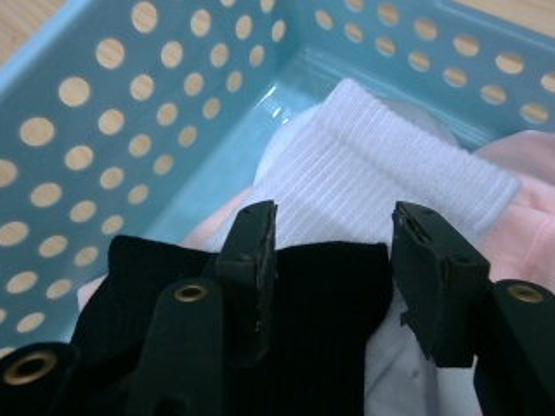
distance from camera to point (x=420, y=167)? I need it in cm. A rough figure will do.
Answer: Depth: 12 centimeters.
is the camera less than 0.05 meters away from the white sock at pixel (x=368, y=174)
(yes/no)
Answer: No
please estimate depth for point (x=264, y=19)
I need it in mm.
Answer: Its depth is about 152 millimeters.
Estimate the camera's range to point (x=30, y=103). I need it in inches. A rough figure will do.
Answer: It's about 4 inches away.
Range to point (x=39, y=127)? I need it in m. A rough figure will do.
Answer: 0.11 meters or so.
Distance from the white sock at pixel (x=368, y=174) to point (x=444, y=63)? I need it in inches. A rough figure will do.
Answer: Close to 2 inches.
